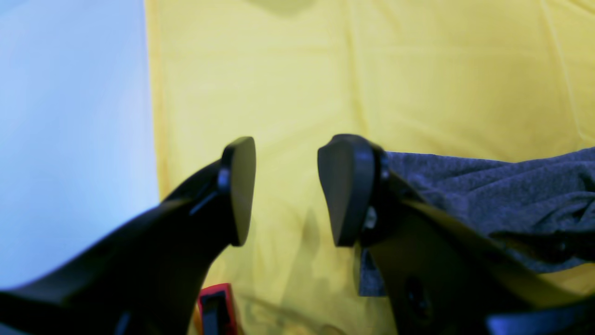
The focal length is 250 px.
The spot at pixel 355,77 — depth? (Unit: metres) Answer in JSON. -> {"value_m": 0.273}
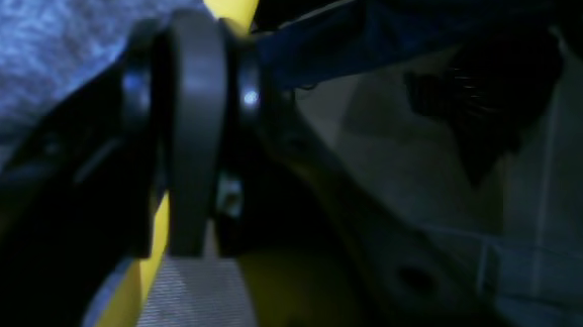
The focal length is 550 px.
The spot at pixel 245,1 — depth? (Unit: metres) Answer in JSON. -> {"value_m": 0.209}
